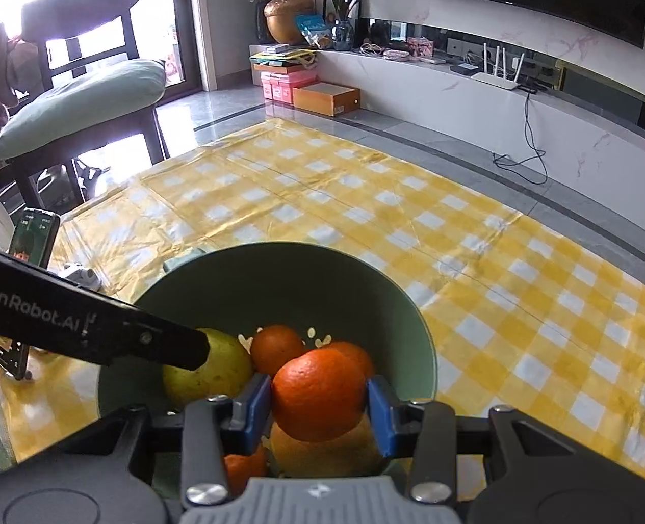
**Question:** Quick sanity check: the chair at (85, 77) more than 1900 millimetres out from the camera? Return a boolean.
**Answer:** False

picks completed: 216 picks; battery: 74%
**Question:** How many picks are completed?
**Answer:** 216 picks

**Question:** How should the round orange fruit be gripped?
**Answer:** Hold it gently around its sides, with just enough force to lift it without bruising it.

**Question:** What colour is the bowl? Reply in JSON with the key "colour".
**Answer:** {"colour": "green"}

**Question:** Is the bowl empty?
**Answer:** No, it has fruit in it.

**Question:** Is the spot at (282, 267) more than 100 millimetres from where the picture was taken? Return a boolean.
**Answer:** True

